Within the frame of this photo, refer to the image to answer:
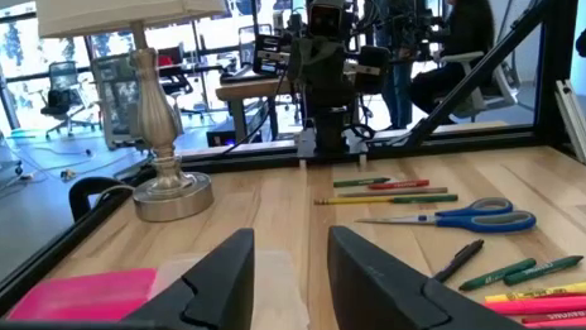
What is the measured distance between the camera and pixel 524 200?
21.34 inches

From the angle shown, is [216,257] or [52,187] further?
[52,187]

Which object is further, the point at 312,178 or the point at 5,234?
the point at 5,234

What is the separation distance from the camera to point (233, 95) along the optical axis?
6.297 ft

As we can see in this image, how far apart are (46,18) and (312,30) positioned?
0.35 metres

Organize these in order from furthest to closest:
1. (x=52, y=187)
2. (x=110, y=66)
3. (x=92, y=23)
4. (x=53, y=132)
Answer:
(x=53, y=132)
(x=110, y=66)
(x=52, y=187)
(x=92, y=23)

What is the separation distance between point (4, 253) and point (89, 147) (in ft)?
6.32

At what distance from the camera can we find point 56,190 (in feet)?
10.80

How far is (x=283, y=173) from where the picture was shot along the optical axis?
729 mm

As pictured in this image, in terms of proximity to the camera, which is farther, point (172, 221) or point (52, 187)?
point (52, 187)

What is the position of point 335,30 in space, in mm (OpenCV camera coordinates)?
(57, -184, 577)

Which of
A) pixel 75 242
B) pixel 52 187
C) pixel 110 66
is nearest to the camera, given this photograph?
pixel 75 242

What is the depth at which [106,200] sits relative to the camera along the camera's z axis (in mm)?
654

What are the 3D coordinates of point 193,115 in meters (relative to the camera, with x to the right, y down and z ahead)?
(-0.910, -0.448, 3.686)

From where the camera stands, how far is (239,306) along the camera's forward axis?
0.247 feet

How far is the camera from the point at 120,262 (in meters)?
0.49

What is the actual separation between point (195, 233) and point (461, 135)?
1.678ft

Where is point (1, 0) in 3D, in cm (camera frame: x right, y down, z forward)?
(-299.3, -169.3, 396.0)

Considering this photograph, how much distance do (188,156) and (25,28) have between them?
4.19m

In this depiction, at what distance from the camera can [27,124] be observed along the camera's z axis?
13.464ft

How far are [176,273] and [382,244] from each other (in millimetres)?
231

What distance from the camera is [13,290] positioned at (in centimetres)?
42.1

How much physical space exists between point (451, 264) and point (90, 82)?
4.44m
